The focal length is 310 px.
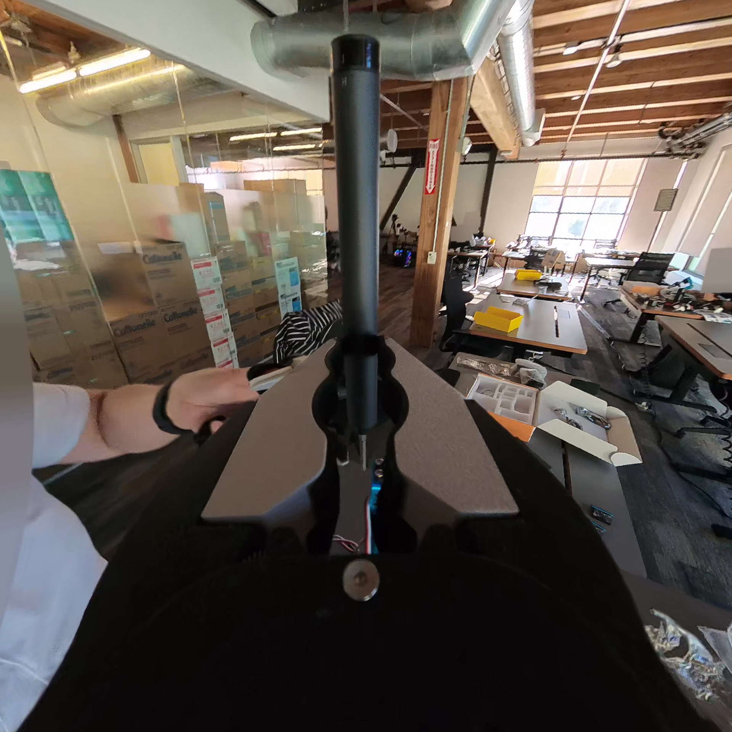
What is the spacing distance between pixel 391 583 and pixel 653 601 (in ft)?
2.104

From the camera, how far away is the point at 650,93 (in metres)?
4.591

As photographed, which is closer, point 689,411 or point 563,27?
point 689,411

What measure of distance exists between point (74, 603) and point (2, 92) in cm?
583.0

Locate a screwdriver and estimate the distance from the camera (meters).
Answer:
[355, 222], 0.110 meters

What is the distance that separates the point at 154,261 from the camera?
2.240 metres

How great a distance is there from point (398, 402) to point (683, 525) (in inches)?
100.58

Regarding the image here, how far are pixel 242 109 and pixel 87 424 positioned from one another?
442.5 centimetres

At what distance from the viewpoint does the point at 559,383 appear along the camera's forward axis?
1.435 m

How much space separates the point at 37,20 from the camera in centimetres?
298.4

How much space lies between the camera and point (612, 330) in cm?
449.2

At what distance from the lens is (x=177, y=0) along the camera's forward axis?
6.415 feet

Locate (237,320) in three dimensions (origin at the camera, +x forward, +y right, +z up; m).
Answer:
(3.017, -1.260, 0.451)

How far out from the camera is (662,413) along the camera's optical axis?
268.3 centimetres

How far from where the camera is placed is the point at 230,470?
0.073 m

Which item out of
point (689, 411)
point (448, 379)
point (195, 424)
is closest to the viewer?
point (195, 424)

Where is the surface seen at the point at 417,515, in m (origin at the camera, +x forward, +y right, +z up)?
(0.070, 0.012, -0.034)

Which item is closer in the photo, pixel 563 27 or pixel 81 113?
pixel 563 27
